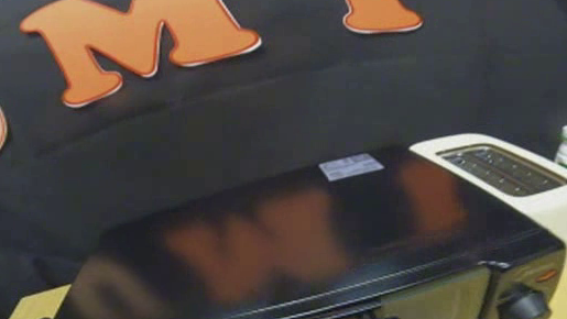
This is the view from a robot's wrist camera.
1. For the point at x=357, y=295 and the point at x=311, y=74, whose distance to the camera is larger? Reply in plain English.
The point at x=311, y=74 is farther.
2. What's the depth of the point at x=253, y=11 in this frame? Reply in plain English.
That's 54.3 centimetres.
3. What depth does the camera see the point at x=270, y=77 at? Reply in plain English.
Estimated at 59.2 centimetres.
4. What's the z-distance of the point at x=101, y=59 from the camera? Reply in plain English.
I'd estimate 53.7 centimetres.
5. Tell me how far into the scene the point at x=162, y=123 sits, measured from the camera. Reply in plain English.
59.9 centimetres or so.
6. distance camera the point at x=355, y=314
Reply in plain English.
The camera is 16.6 centimetres from the point at x=355, y=314.
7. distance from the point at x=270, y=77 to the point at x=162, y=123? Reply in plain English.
Somewhere around 20.1 centimetres.
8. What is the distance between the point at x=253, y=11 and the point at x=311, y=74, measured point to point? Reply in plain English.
I get 15.4 centimetres.
